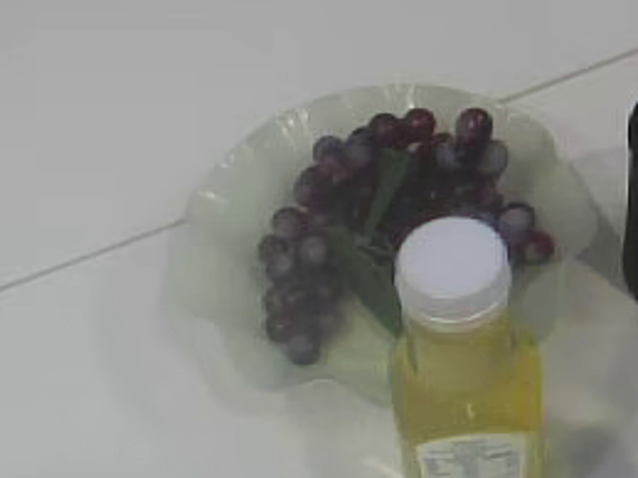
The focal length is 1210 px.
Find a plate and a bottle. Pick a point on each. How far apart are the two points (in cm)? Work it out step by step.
Plate: at (213, 277), depth ≈ 67.1 cm
Bottle: at (466, 375), depth ≈ 45.8 cm
Offset in the image plane ≈ 10.9 cm
Depth offset = 67.1 - 45.8 = 21.3 cm
Straight-line distance = √(offset in the image plane² + depth offset²) = √(10.9² + 21.3²) = 23.9 cm
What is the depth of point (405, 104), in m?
0.693
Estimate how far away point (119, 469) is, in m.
0.662
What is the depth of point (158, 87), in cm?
82.3
